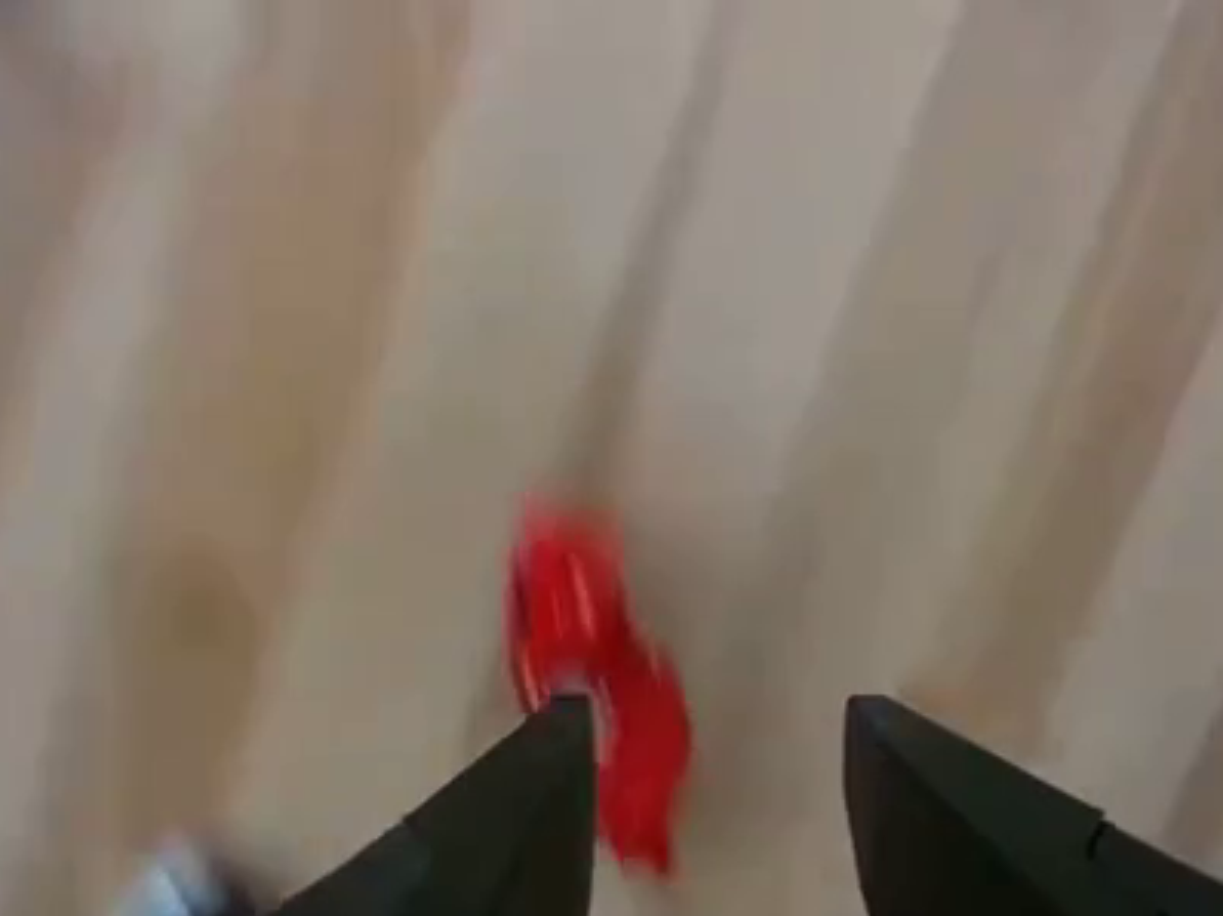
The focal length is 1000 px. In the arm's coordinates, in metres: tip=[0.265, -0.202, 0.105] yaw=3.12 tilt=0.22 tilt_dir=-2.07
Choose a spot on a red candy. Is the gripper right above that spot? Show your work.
Red candy: at (579, 647)
Going straight down, the gripper lands at: (630, 576)
Offset right in the image ≈ -0.012 m
Offset up in the image ≈ -0.011 m
Image right, in the arm's axes = (cos(yaw), sin(yaw)) = (cos(3.12), sin(3.12)) = (-1.000, 0.022)
Image up, in the arm's axes = (-sin(yaw), cos(yaw)) = (-0.022, -1.000)
Move = offset right × image right + offset up × image up = -0.012 × (-1.000, 0.022) + (-0.011) × (-0.022, -1.000) = (0.012, 0.011) m
Goal = tip + move = (0.265, -0.202) + (0.012, 0.011) = (0.277, -0.191) m
Length of the move = √(0.012² + 0.011²) = 0.016 m
Lined up (within 0.02 m)? 0.016 < 0.02, so yes
